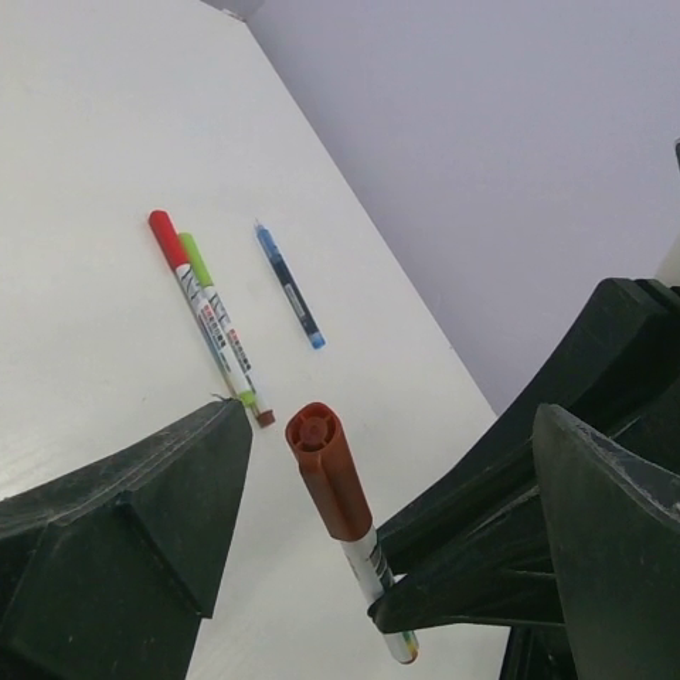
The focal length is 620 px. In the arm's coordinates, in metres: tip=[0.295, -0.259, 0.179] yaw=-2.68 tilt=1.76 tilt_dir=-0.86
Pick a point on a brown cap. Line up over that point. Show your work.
Brown cap: pixel (318, 442)
Spot straight below the gripper: (5, 653)
Offset right in the picture ≈ -0.015 m (measured in the arm's xy plane; from this camera angle, the point appears right of the landing spot)
Offset up in the picture ≈ -0.018 m (measured in the arm's xy plane; from this camera angle, the point appears above the landing spot)
Picture right, in the arm's axes = (cos(yaw), sin(yaw)) = (cos(-2.68), sin(-2.68)) = (-0.895, -0.445)
Picture up, in the arm's axes = (-sin(yaw), cos(yaw)) = (0.445, -0.895)
Move = offset right × picture right + offset up × picture up = -0.015 × (-0.895, -0.445) + (-0.018) × (0.445, -0.895) = (0.005, 0.023) m
New position = tip + move = (0.295, -0.259) + (0.005, 0.023) = (0.300, -0.236) m
Distance to move = √(0.005² + 0.023²) = 0.024 m
Already lined up (within 0.02 m)? 0.024 ≥ 0.02, so no
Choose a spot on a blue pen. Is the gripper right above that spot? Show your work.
Blue pen: pixel (259, 230)
Spot straight below the gripper: (5, 653)
Offset right in the picture ≈ 0.002 m
Offset up in the picture ≈ 0.364 m
Picture right, in the arm's axes = (cos(yaw), sin(yaw)) = (cos(-2.68), sin(-2.68)) = (-0.895, -0.445)
Picture up, in the arm's axes = (-sin(yaw), cos(yaw)) = (0.445, -0.895)
Move = offset right × picture right + offset up × picture up = 0.002 × (-0.895, -0.445) + 0.364 × (0.445, -0.895) = (0.160, -0.327) m
New position = tip + move = (0.295, -0.259) + (0.160, -0.327) = (0.455, -0.586) m
Distance to move = √(0.160² + (-0.327)²) = 0.364 m
Lined up (within 0.02 m)? 0.364 ≥ 0.02, so no
